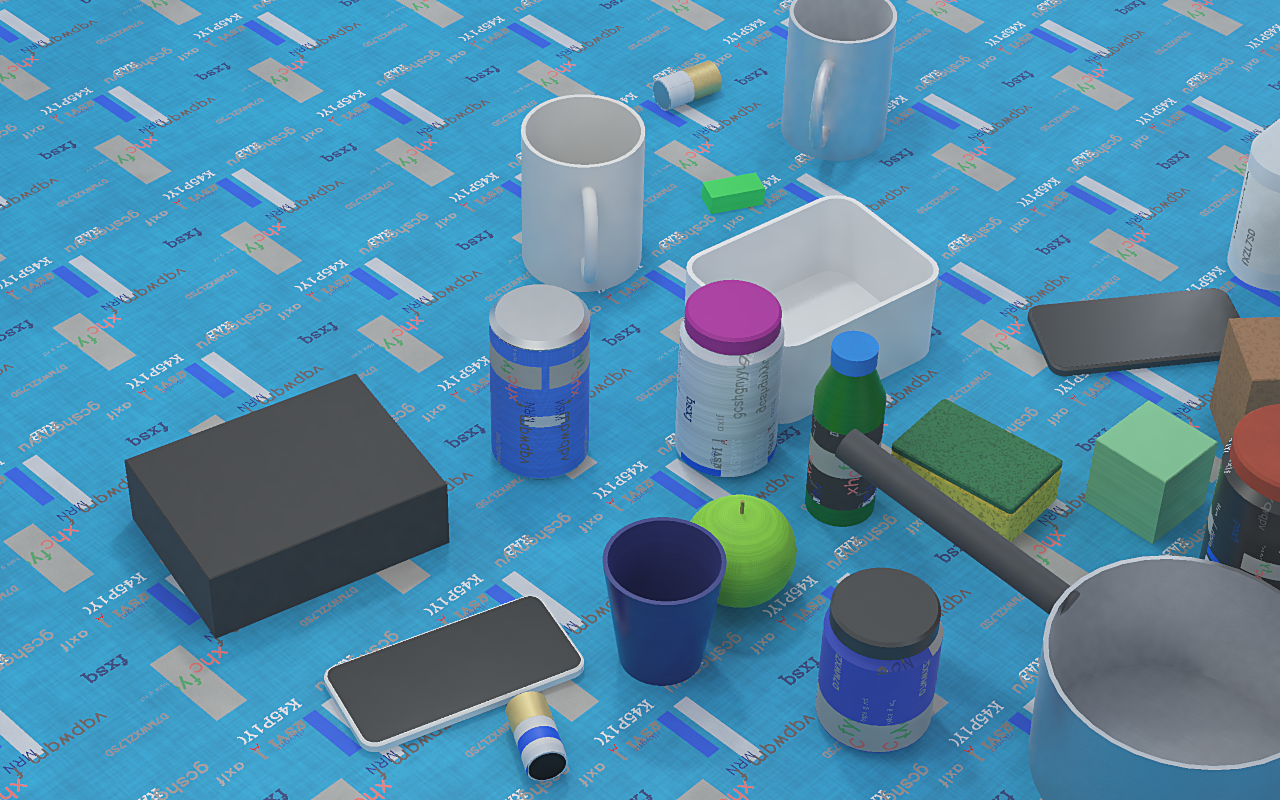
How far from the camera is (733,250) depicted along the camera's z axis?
1887 millimetres

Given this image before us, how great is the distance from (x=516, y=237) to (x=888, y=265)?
0.28 metres

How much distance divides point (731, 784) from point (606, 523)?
23.5cm

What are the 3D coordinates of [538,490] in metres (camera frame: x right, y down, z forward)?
(-0.068, 0.061, 1.788)

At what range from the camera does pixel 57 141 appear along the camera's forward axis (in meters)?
2.07

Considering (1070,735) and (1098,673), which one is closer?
(1070,735)

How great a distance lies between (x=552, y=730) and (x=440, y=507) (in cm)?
19.4

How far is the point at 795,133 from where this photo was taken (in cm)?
207.5

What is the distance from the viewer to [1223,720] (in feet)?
5.39

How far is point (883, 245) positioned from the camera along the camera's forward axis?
1909mm

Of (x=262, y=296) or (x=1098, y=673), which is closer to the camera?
(x=1098, y=673)

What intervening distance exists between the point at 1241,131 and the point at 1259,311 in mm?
226

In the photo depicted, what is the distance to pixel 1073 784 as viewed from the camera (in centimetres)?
155.4

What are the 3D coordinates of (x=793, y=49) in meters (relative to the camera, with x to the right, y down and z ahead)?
(0.117, -0.267, 2.033)

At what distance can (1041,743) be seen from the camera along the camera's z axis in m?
1.58

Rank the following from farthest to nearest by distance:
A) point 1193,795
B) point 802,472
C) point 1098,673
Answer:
1. point 802,472
2. point 1098,673
3. point 1193,795

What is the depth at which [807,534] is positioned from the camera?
1.76 meters

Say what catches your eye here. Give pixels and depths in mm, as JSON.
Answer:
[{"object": "jar", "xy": [729, 378], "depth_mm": 1735}, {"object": "block", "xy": [733, 193], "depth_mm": 2013}]
